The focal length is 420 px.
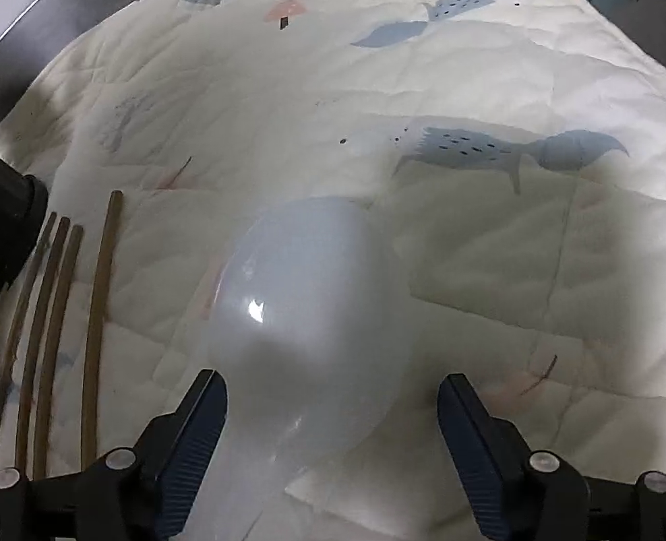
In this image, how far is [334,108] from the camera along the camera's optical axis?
186mm

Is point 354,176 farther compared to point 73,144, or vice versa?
point 73,144

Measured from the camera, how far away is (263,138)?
19.5 centimetres

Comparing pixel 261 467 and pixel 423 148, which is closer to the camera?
pixel 261 467

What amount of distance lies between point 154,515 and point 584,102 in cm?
20.1

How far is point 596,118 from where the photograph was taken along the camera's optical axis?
13.7 cm

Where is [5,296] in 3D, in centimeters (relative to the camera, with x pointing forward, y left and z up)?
(24.4, 25.3, -2.0)

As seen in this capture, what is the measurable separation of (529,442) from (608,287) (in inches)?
2.21

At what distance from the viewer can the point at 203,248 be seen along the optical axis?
7.07 inches

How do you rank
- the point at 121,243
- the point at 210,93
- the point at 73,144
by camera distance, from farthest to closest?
the point at 73,144 → the point at 210,93 → the point at 121,243

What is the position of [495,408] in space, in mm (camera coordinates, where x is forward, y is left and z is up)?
(114, -49, -42)

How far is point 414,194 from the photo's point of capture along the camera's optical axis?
0.15 m

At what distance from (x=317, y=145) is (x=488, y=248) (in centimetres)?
8.9

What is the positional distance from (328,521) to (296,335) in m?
0.06

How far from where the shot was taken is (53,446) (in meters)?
0.17

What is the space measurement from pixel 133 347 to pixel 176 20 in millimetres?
270

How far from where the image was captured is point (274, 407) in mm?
135

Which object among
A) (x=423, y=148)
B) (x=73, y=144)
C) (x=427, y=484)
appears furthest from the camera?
(x=73, y=144)

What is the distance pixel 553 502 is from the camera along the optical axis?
0.06 m

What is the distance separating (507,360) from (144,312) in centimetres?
15.4

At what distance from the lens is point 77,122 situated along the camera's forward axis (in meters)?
0.30

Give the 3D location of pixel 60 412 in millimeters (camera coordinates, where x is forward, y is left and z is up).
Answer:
(176, 145, -76)
